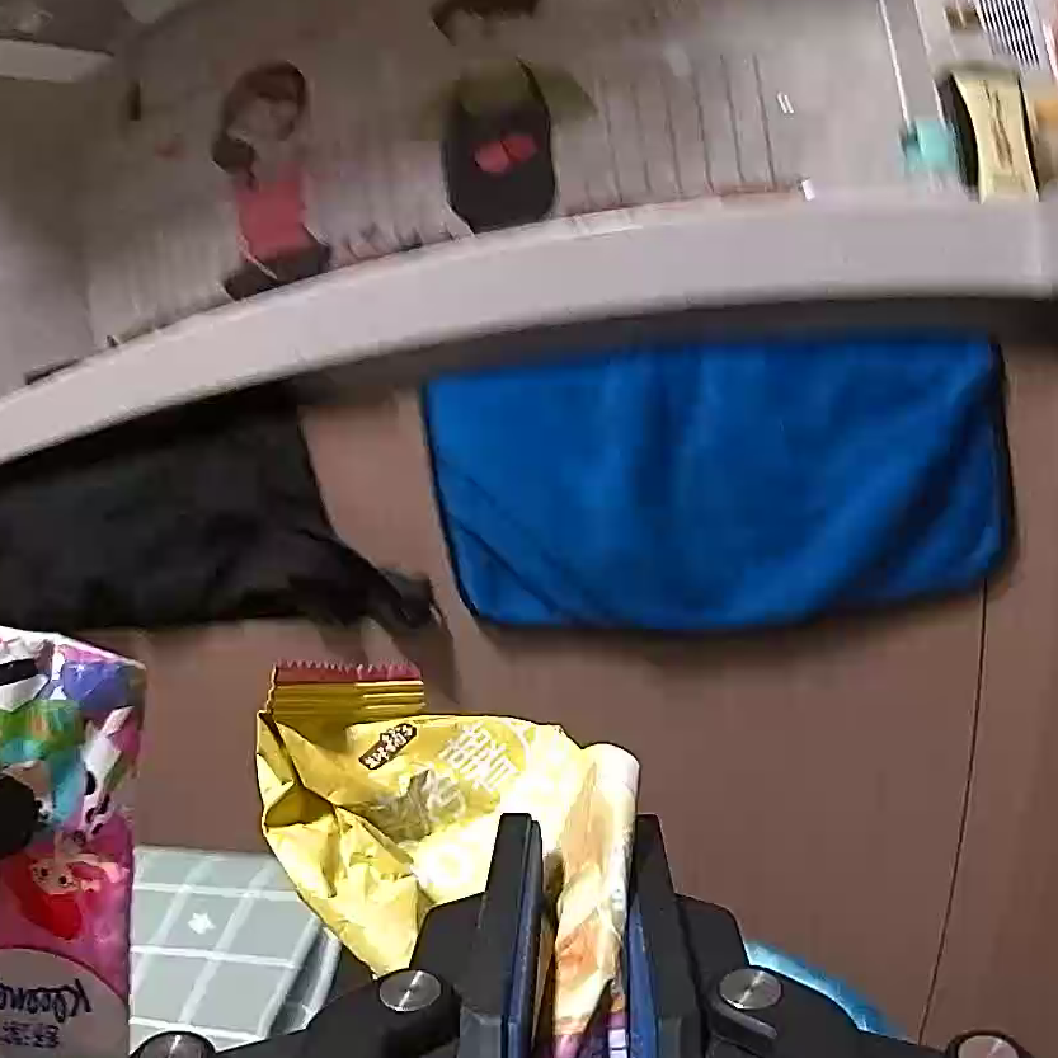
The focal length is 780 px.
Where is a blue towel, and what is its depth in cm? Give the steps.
Location: (755, 483)
Edges: (709, 344), (729, 629)
Span in pixels = sqrt((729 - 709)**2 + (629 - 344)**2) = 286 px
True span ~ 16.8 cm
Depth = focal length * true span / span in pixels = 780 * 16.8 / 286 = 45.8 cm
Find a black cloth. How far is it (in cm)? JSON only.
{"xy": [175, 517], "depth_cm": 55.3}
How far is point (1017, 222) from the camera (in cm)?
32.2
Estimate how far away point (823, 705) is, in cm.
48.3
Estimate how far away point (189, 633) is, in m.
0.604
